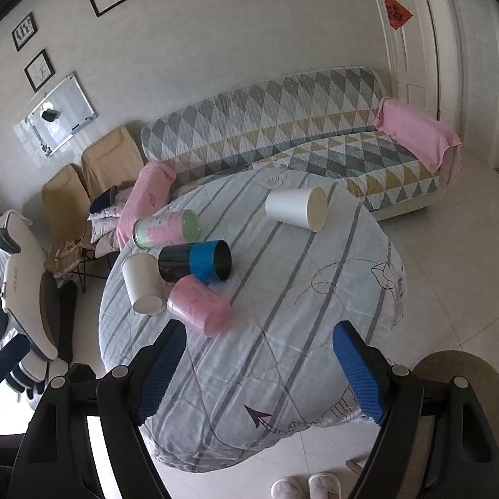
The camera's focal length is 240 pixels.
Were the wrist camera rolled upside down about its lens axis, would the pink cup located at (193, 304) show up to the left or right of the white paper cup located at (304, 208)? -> Right
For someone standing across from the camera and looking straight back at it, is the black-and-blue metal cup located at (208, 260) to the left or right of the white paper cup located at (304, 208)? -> Right
